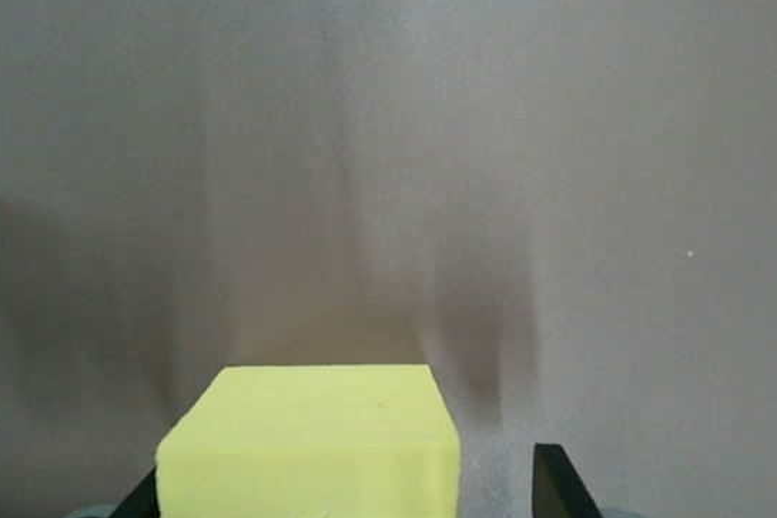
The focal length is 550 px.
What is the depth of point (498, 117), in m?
0.168
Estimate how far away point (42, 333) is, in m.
0.161
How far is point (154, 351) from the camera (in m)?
0.164
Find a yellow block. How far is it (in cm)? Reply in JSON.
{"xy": [307, 483], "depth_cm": 10.7}
